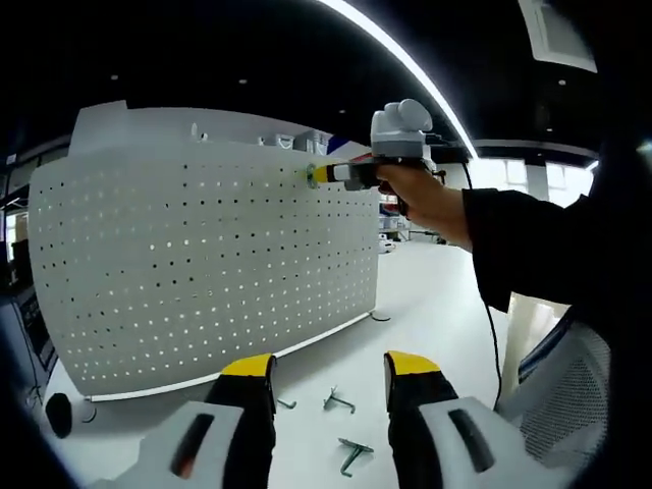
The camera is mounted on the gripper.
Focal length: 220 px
1. Checking: how far is the spot at pixel x=167, y=264 from the spot at pixel x=204, y=301? I need it in inches. Just the number.
3.0
2. How far is the spot at pixel x=430, y=391 from me, looking through this camera? I need it in inches. Just the number.
2.6
3. What's the depth to the spot at pixel x=313, y=413? I need it in inches. Just the number.
9.4
